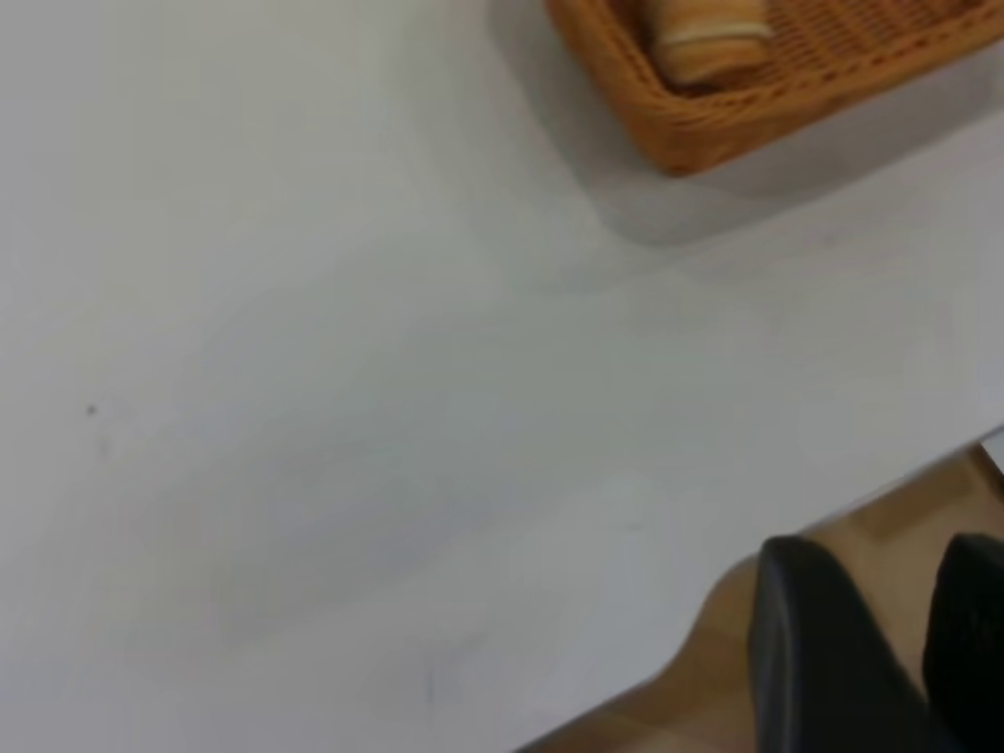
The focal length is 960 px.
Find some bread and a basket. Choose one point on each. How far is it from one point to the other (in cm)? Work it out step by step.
Bread: pixel (709, 40), depth ≈ 46.6 cm
Basket: pixel (755, 127), depth ≈ 42.0 cm
Offset across the image ≈ 5.5 cm
Depth offset = 46.6 - 42.0 = 4.6 cm
Total distance = sqrt(offset across the image^2 + depth offset^2) = sqrt(5.5^2 + 4.6^2) = 7.2 cm
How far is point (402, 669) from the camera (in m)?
0.404
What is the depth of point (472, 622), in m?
0.411
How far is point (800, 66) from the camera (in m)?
0.515
